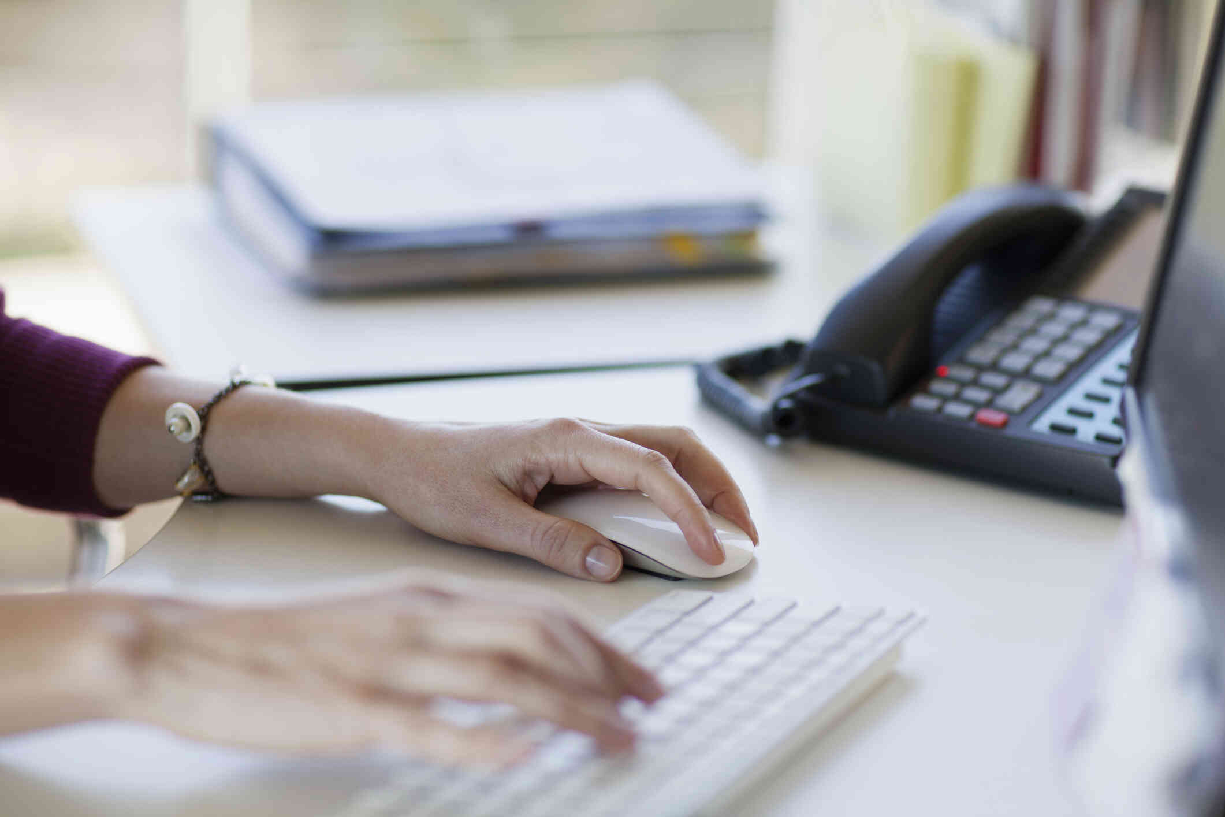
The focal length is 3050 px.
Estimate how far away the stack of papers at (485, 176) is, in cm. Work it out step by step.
Edges: (213, 201), (758, 173)
Real span across the view ~ 35.6 cm
Span in the image = sqrt((758 - 213)**2 + (201 - 173)**2) = 546 px
Distance = focal length * real span / span in the image = 3050 * 35.6 / 546 = 198.9 cm
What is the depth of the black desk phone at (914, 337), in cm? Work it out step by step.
Edges: (696, 367), (1129, 367)
Real span across the view ~ 23.0 cm
Span in the image = 1129 - 696 = 433 px
Distance = focal length * real span / span in the image = 3050 * 23.0 / 433 = 162.0 cm
